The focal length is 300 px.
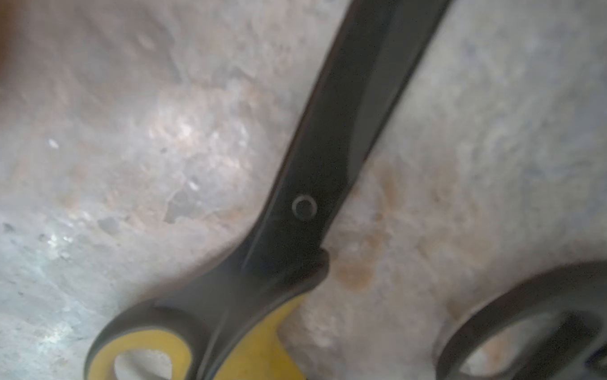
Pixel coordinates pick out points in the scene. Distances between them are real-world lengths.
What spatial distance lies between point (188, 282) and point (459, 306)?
66 millimetres

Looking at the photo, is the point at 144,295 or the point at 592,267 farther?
the point at 144,295

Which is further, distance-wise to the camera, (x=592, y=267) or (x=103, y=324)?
(x=103, y=324)

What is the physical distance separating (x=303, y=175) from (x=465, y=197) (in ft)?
0.103

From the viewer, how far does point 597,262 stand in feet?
0.195

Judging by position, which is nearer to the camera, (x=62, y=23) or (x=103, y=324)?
(x=62, y=23)

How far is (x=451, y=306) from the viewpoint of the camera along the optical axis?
0.228 ft

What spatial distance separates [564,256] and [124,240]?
9.8 cm

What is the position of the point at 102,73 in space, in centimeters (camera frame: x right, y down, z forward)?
(-3.6, -1.9, 5.7)

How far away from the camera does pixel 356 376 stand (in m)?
0.084

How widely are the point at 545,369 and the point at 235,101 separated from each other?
91 mm

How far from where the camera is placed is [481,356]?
2.95 inches

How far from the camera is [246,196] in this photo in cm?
6.3

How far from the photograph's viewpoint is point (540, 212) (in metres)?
0.057

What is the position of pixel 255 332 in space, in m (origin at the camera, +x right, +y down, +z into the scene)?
(-0.011, 0.031, 0.068)

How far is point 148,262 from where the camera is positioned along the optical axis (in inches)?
2.94

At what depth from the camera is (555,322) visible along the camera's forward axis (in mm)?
67

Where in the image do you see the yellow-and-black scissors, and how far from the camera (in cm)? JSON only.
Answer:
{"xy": [259, 273], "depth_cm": 6.7}
